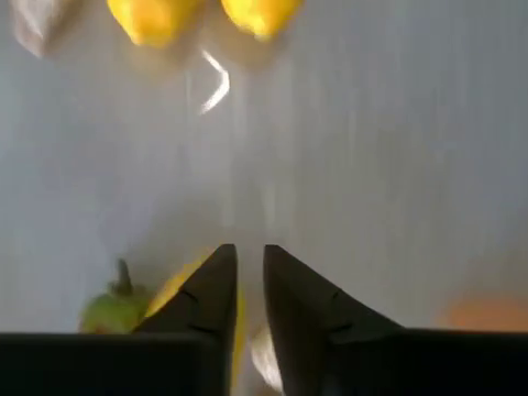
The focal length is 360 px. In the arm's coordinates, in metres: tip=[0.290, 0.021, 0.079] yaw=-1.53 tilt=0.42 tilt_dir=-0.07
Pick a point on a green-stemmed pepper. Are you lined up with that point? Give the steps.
Green-stemmed pepper: at (111, 311)
Spot straight below the gripper: (233, 247)
Error right in the image: about -0.057 m
Error up in the image: about -0.027 m
Image right, in the arm's axes = (cos(yaw), sin(yaw)) = (cos(-1.53), sin(-1.53)) = (0.041, -0.999)
Image up, in the arm's axes = (-sin(yaw), cos(yaw)) = (0.999, 0.041)
Move = error right * image right + error up * image up = -0.057 * (0.041, -0.999) + (-0.027) * (0.999, 0.041) = (-0.029, 0.056) m
Target = tip + move = (0.290, 0.021) + (-0.029, 0.056) = (0.261, 0.077) m
Distance to move = sqrt((-0.029)^2 + 0.056^2) = 0.063 m
Lined up (within 0.02 m)? 0.063 >= 0.02, so no
